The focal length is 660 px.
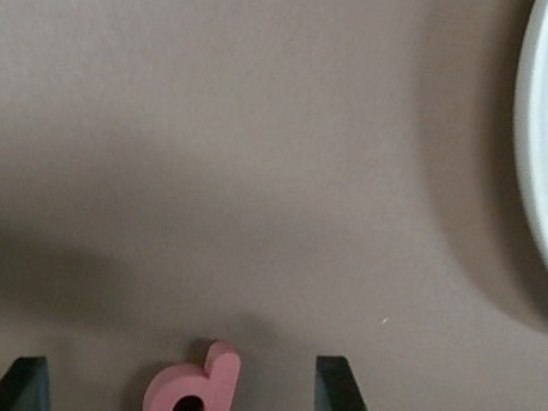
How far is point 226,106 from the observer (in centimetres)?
19.2

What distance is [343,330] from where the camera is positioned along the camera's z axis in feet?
0.73

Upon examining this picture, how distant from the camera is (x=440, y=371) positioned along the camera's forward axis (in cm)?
24.0

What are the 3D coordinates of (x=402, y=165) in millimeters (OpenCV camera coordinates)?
(41, -13, 217)

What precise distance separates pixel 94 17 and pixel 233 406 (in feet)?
0.41

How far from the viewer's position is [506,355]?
0.25m

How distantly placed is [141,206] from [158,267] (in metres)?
0.02

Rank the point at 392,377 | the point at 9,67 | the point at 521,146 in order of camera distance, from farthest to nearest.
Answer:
the point at 392,377, the point at 521,146, the point at 9,67

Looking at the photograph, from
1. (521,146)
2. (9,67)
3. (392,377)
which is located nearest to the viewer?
(9,67)

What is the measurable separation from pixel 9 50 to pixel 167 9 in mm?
44

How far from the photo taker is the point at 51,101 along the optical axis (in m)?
0.17

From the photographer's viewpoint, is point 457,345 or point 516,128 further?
point 457,345

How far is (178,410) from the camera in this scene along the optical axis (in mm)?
206

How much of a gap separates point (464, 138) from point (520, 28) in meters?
0.04

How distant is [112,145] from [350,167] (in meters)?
0.07

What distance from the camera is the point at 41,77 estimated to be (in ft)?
0.56

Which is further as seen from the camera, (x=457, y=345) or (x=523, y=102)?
(x=457, y=345)

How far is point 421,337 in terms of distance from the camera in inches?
9.22

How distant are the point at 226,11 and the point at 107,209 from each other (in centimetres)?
6.6

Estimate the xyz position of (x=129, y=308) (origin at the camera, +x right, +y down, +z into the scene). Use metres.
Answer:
(-0.043, 0.030, 0.194)

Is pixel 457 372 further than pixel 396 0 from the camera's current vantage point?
Yes

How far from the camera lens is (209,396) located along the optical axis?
0.20m

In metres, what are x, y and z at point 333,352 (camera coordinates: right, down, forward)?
(0.019, 0.047, 0.223)
